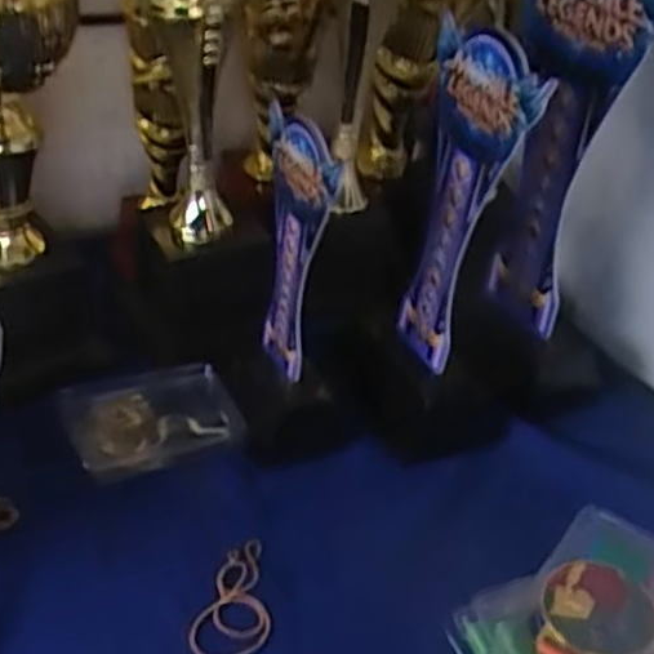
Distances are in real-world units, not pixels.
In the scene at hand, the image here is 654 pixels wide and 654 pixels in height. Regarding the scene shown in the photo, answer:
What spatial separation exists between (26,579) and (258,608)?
12.6 cm

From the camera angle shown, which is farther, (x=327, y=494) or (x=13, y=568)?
(x=327, y=494)

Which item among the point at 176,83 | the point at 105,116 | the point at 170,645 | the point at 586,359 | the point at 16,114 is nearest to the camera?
the point at 170,645

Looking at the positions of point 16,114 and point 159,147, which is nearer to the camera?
point 16,114

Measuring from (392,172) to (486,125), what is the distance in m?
0.280

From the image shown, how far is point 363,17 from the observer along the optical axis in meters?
0.611

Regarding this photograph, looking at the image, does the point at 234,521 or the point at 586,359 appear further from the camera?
the point at 586,359

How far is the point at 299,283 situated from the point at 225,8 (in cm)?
16.4

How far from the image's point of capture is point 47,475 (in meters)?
0.546

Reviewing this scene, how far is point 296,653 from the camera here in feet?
1.515

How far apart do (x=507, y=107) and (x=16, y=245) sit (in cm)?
30.3

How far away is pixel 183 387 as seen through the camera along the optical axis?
0.628 meters

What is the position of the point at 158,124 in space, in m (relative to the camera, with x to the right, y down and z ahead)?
(-0.120, -0.143, 0.653)

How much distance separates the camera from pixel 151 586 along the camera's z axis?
491 mm

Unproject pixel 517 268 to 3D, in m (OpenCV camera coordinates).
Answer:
(0.133, -0.040, 0.650)

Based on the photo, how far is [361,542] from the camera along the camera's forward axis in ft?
1.709

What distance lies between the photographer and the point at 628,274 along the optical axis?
0.678 metres

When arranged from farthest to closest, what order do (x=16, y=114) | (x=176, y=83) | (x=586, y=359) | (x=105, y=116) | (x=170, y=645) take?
(x=105, y=116) → (x=586, y=359) → (x=176, y=83) → (x=16, y=114) → (x=170, y=645)

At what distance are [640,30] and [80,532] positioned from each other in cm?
41.3

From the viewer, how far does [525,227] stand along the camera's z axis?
0.628 m

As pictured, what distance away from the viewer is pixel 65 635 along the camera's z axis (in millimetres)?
463

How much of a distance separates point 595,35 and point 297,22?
23.4 cm

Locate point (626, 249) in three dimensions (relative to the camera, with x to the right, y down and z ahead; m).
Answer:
(0.215, -0.055, 0.675)
